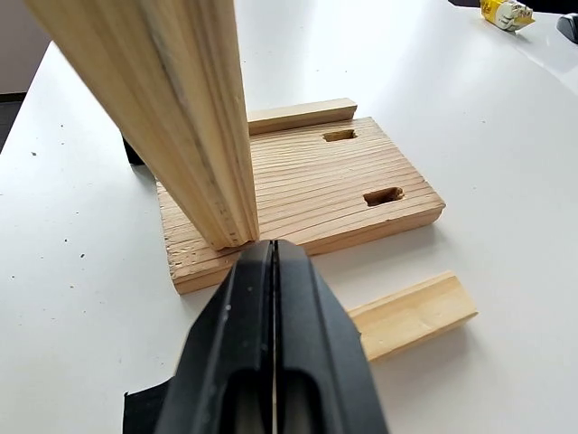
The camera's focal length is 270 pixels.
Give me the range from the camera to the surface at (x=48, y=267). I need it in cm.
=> Roughly 20.5 centimetres from the viewpoint.
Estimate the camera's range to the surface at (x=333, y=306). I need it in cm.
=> Estimated at 6.7 centimetres.
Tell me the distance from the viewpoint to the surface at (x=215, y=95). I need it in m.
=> Estimated at 0.088 metres.
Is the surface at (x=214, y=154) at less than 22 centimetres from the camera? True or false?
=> true
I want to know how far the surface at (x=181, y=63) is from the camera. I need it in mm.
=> Around 74 millimetres.
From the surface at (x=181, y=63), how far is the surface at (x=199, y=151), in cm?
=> Around 3.3 centimetres, point to point.
